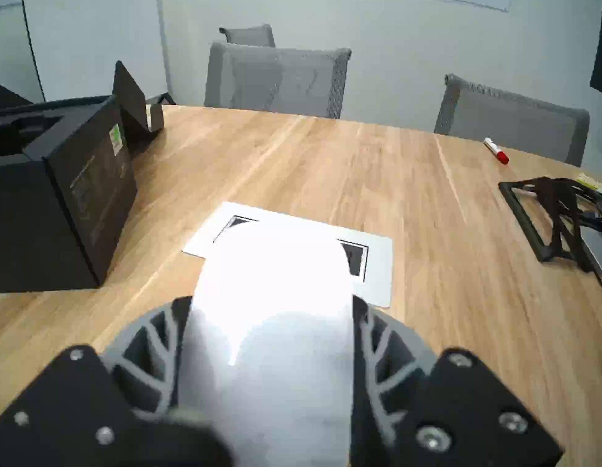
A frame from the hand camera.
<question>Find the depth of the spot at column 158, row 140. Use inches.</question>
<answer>24.5 inches</answer>
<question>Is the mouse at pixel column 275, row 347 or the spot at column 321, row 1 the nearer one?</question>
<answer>the mouse at pixel column 275, row 347</answer>
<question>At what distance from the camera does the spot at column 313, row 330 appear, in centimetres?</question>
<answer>9.6 centimetres</answer>
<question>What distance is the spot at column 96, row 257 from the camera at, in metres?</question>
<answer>0.280 metres</answer>
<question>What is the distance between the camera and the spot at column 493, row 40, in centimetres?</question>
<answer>183.9 centimetres</answer>
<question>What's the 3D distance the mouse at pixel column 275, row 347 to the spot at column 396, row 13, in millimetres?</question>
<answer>2515 millimetres</answer>
